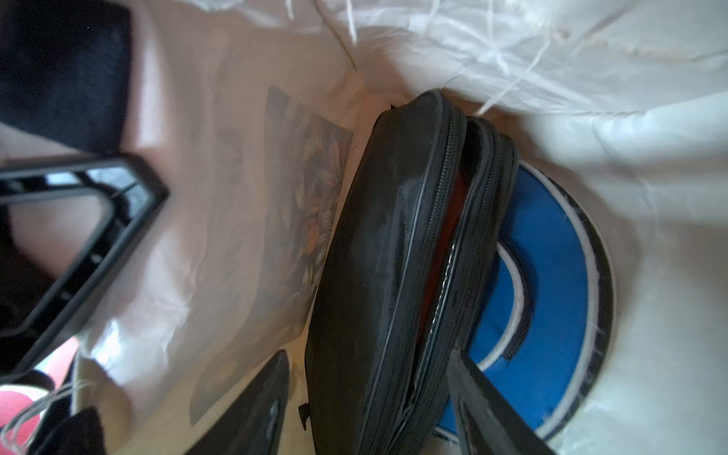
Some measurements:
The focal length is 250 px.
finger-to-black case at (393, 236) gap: 72 millimetres
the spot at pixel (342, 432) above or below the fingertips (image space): below
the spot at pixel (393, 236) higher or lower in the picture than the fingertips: higher
